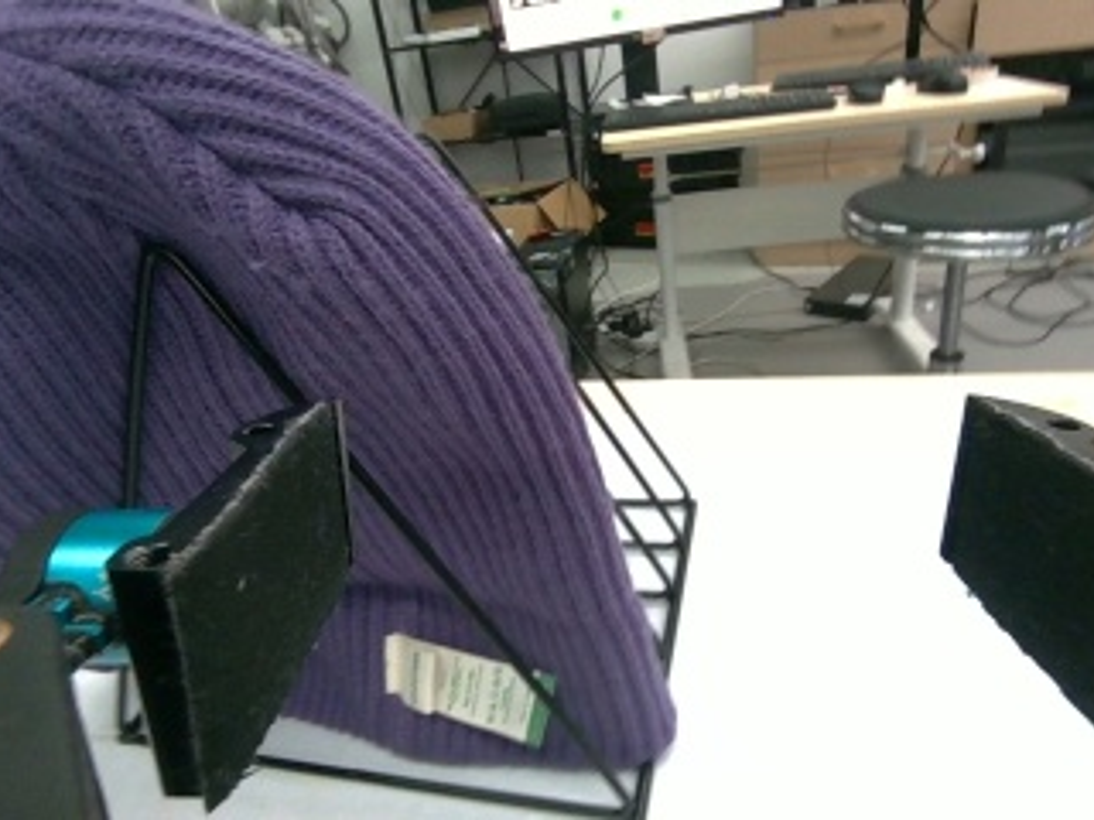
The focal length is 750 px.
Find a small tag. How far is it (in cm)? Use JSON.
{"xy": [466, 685], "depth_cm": 23.4}
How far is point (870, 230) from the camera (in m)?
1.001
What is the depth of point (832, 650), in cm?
26.9
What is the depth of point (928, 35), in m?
2.131
